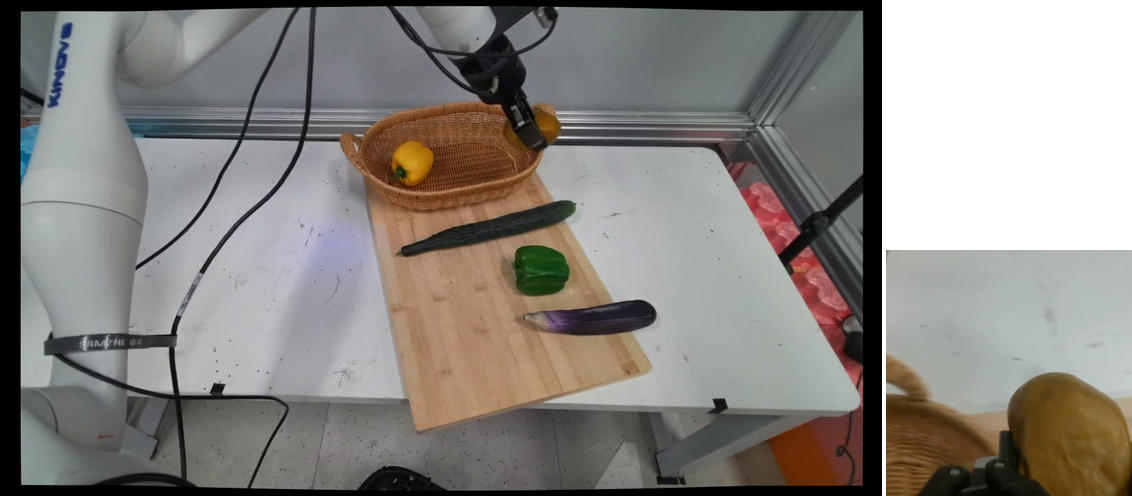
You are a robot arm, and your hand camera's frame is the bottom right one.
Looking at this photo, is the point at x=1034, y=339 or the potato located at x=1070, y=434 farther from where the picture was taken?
the point at x=1034, y=339
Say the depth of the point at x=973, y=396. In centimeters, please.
40.3 centimeters
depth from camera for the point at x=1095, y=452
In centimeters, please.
14.0 centimeters
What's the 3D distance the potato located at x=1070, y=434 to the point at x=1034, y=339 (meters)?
0.293 meters
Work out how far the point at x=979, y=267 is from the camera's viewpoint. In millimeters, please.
471 millimeters
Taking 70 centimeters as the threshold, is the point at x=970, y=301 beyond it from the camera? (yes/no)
no
